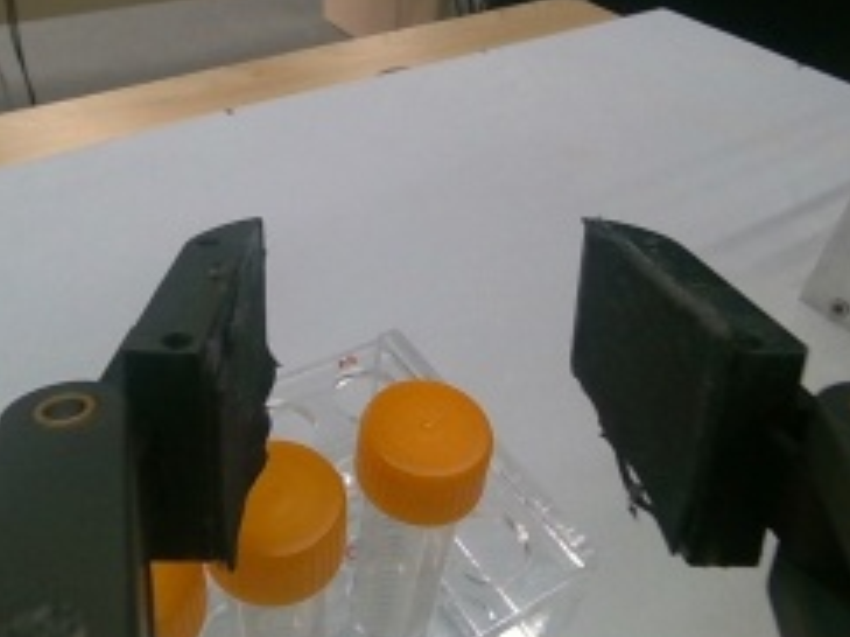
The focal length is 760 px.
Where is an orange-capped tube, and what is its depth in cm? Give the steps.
Pixel: (421, 449)
Opposite edges: (425, 379), (425, 526)
Size in the image = 526 - 379 = 147 px
Physical size ~ 2.3 cm
Depth = focal length * physical size / size in the image = 760 * 2.3 / 147 = 11.9 cm
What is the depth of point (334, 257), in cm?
34.9
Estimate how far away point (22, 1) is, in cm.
143.6
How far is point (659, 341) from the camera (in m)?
0.087
